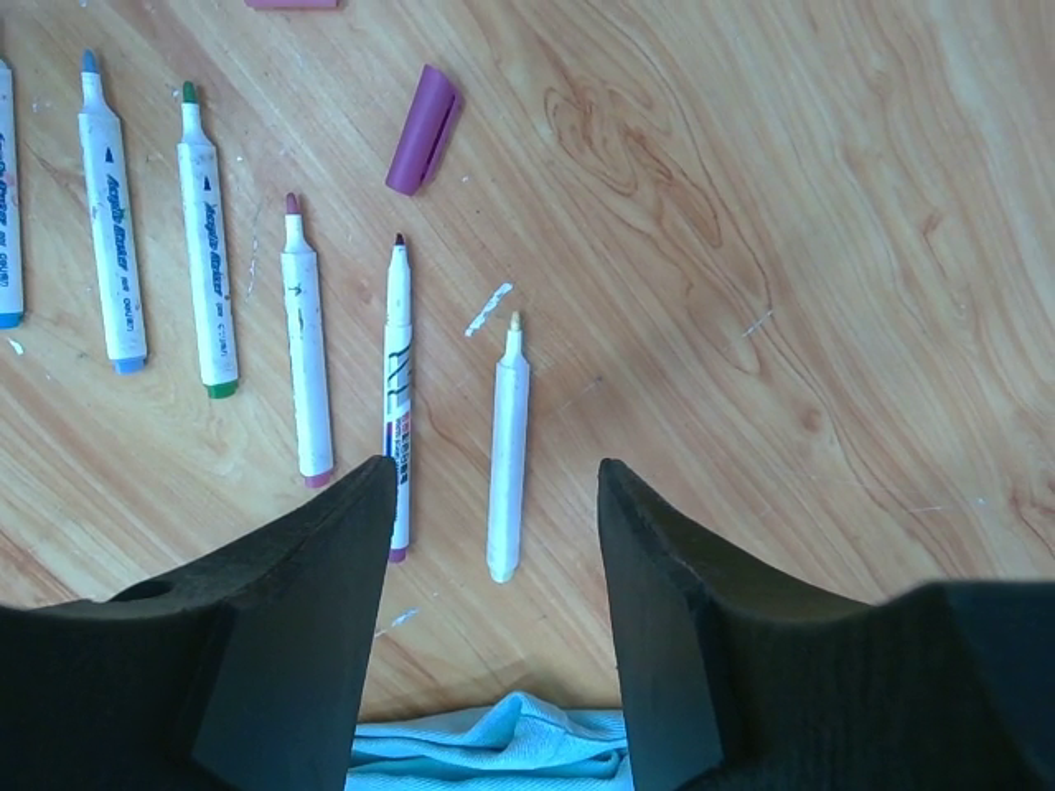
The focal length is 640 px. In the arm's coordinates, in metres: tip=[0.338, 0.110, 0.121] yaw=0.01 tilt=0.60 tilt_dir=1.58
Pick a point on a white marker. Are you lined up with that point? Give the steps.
White marker: pixel (101, 127)
Where the gripper would land if it went straight down: (504, 375)
Offset right in the image ≈ -0.140 m
Offset up in the image ≈ 0.087 m
Image right, in the arm's axes = (cos(yaw), sin(yaw)) = (cos(0.01), sin(0.01)) = (1.000, 0.010)
Image up, in the arm's axes = (-sin(yaw), cos(yaw)) = (-0.010, 1.000)
Move = offset right · image right + offset up · image up = -0.140 · (1.000, 0.010) + 0.087 · (-0.010, 1.000) = (-0.141, 0.086) m
Target = tip + move = (0.338, 0.110) + (-0.141, 0.086) = (0.197, 0.196) m
Distance to move = √((-0.141)² + 0.086²) = 0.165 m
Lined up (within 0.02 m)? 0.165 ≥ 0.02, so no
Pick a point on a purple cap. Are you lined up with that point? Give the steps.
Purple cap: pixel (437, 102)
Where the gripper would land if it went straight down: (504, 375)
Offset right in the image ≈ -0.023 m
Offset up in the image ≈ 0.095 m
Image right, in the arm's axes = (cos(yaw), sin(yaw)) = (cos(0.01), sin(0.01)) = (1.000, 0.010)
Image up, in the arm's axes = (-sin(yaw), cos(yaw)) = (-0.010, 1.000)
Move = offset right · image right + offset up · image up = -0.023 · (1.000, 0.010) + 0.095 · (-0.010, 1.000) = (-0.024, 0.095) m
Target = tip + move = (0.338, 0.110) + (-0.024, 0.095) = (0.314, 0.205) m
Distance to move = √((-0.024)² + 0.095²) = 0.098 m
Lined up (within 0.02 m)? 0.098 ≥ 0.02, so no
